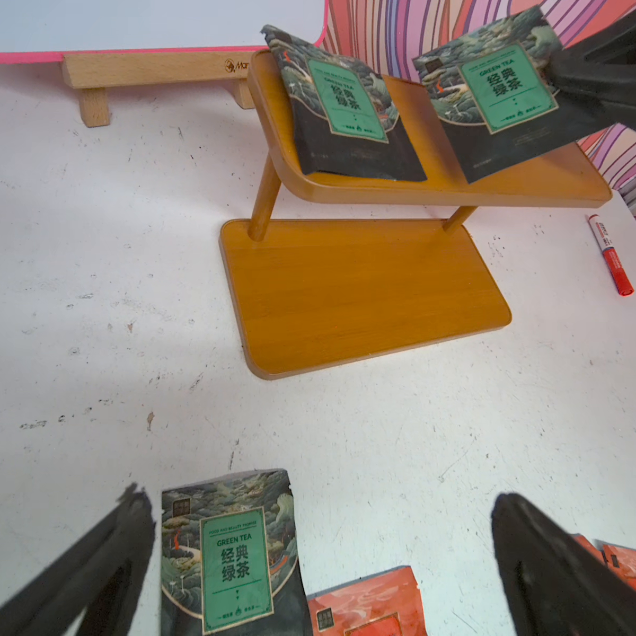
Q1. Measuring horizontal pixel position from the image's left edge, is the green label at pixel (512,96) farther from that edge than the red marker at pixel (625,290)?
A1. No.

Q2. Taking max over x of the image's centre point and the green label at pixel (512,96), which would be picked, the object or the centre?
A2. The object.

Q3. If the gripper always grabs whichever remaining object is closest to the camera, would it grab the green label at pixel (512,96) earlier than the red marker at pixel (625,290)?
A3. Yes.

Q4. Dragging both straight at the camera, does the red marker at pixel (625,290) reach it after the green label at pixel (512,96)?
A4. Yes.

